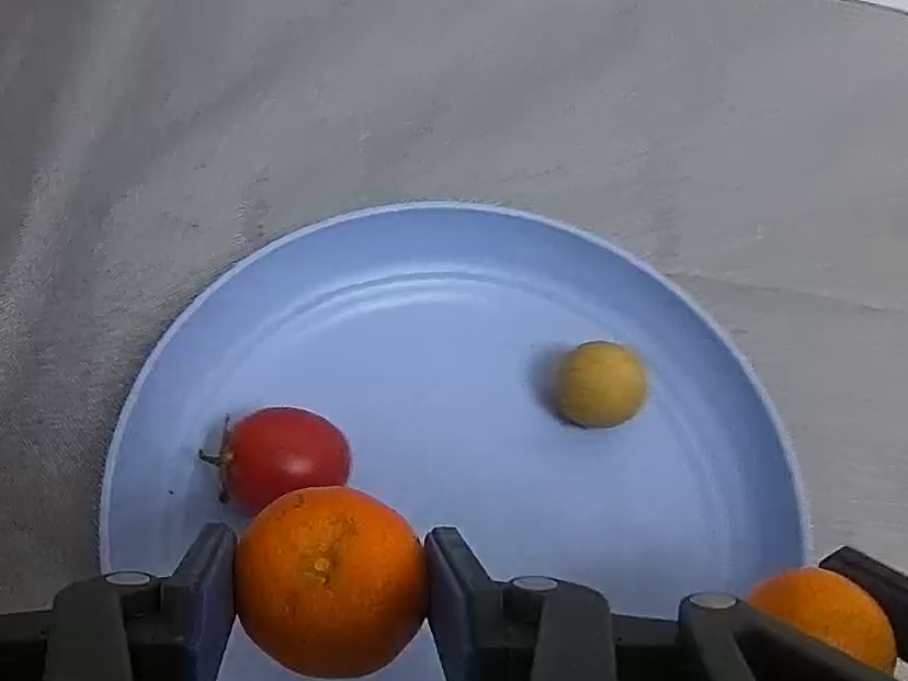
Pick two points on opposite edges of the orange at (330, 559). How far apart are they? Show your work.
Physical span ≈ 3.3 cm
Endpoints: (330, 486), (330, 677)
Span in pixels = 677 − 486 = 191 px
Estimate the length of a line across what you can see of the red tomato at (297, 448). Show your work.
Physical span ≈ 3.3 cm
Endpoints: (221, 472), (342, 435)
Span in pixels = √((342 − 221)² + (472 − 435)²) = 127 px
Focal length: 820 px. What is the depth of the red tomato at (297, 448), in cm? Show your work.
Depth = focal length × physical span / span in pixels = 820 × 3.3 / 127 = 21.3 cm
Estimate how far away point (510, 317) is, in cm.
25.2
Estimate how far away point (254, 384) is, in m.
0.23
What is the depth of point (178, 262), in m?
0.27
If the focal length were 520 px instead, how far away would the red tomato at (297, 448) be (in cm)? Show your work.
Depth = focal length × physical span / span in pixels = 520 × 3.3 / 127 = 13.5 cm
